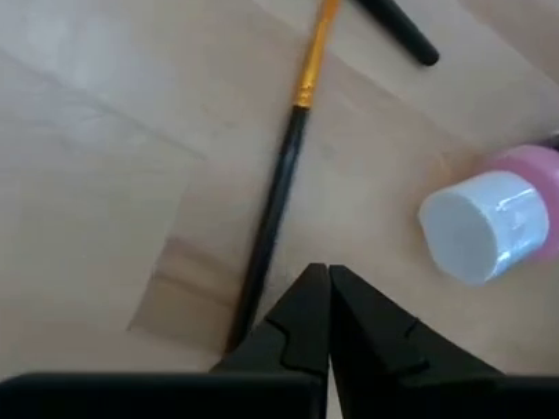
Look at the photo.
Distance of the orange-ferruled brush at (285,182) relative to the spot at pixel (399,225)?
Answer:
Best guess: 1.6 inches.
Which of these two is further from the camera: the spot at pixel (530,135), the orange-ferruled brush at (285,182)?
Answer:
the spot at pixel (530,135)
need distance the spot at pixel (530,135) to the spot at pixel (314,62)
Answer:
~3.5 inches
